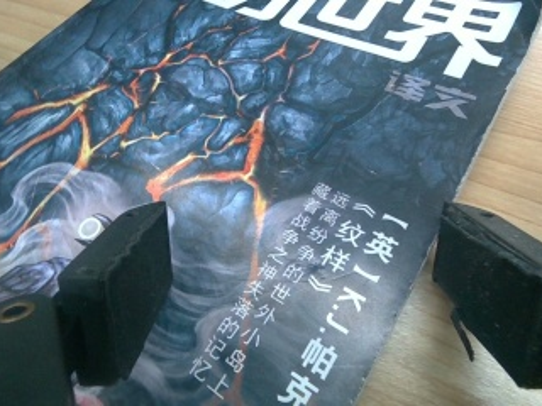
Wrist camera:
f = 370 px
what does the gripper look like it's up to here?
Probably reaching for a magazine.
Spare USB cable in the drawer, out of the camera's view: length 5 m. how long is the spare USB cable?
The spare USB cable is 5 m long.
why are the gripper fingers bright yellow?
They aren't, they're black.
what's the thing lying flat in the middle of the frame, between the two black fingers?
It's a magazine with Chinese text on its cover.
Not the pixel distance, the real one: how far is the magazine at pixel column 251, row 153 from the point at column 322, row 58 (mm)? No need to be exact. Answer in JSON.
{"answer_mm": 49}
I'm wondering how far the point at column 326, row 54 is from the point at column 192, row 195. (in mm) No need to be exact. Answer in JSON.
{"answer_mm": 74}
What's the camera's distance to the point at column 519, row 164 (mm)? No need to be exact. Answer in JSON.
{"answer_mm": 118}
